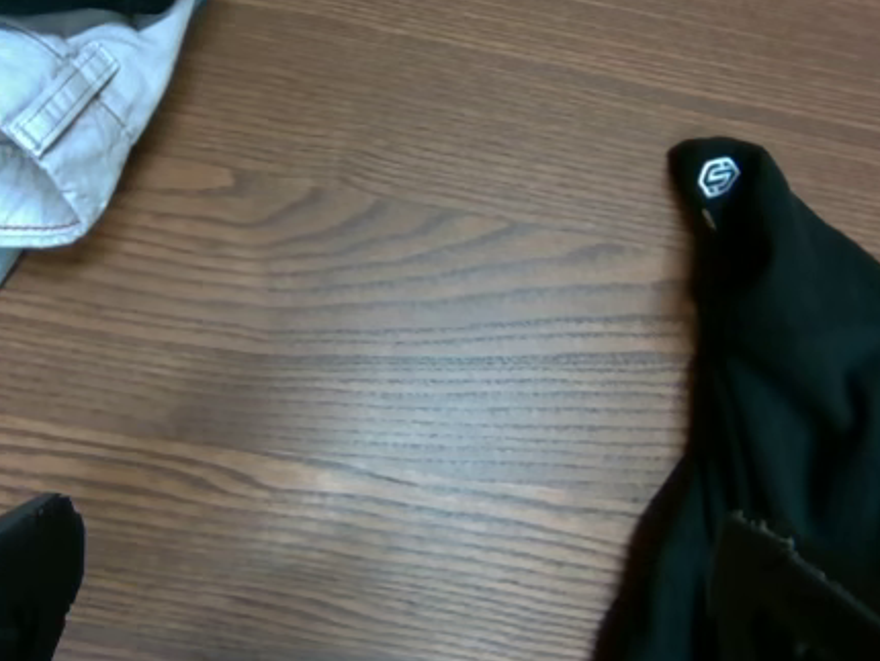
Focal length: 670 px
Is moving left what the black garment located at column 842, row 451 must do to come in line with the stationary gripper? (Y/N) Y
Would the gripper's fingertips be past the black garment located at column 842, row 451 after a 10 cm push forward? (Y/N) N
